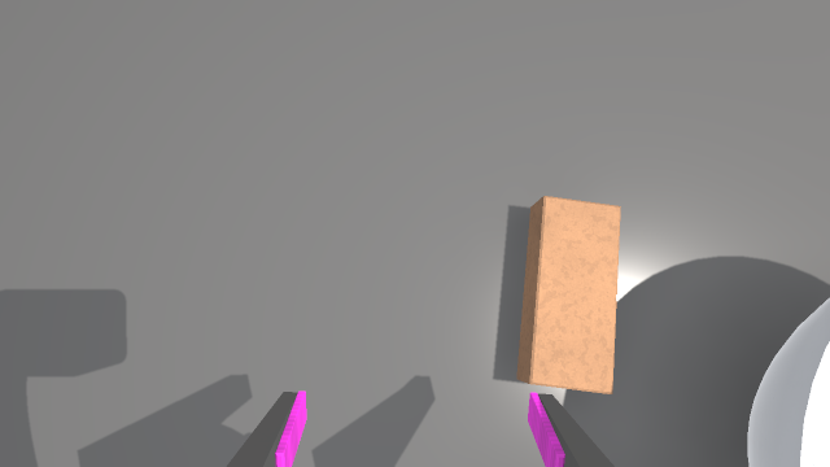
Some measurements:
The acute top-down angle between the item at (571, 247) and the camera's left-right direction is 83°.
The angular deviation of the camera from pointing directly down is 12°.
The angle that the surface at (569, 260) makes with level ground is 0°.
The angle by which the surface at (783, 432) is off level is 78°.
